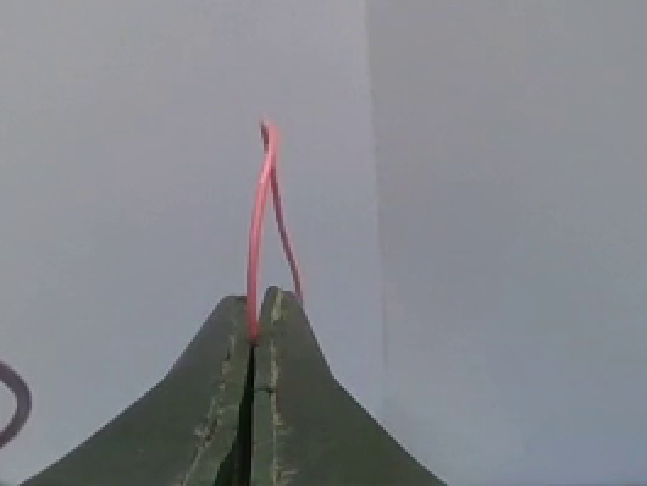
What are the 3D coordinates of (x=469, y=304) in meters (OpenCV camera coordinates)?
(0.132, 0.054, 0.883)

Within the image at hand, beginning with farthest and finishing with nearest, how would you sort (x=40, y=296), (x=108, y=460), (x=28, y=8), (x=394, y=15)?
1. (x=394, y=15)
2. (x=40, y=296)
3. (x=28, y=8)
4. (x=108, y=460)

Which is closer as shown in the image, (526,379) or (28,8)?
(28,8)

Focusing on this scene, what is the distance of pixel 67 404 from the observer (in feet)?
2.806

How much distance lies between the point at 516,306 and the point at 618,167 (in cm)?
18.1

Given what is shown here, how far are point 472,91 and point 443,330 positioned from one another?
9.71 inches

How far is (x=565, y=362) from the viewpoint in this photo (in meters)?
0.795

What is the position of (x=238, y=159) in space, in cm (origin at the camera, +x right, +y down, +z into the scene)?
(-7.8, -7.5, 86.9)

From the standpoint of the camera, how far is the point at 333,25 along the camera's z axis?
878 millimetres

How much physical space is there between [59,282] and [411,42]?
0.371 m

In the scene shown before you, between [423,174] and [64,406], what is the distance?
1.262 ft

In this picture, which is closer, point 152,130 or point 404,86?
point 152,130

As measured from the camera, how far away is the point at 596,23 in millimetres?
669

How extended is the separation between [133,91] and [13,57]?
103mm

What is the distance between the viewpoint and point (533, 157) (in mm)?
763

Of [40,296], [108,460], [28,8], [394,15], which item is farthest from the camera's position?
[394,15]

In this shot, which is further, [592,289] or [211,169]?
[211,169]

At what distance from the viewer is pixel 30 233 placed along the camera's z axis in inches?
31.01

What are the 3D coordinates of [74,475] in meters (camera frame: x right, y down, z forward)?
(-0.021, 0.019, 0.081)

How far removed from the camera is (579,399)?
788 millimetres

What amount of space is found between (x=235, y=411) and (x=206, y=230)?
78.4 centimetres

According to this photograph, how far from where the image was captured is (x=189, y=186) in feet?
2.794

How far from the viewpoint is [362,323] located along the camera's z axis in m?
1.008
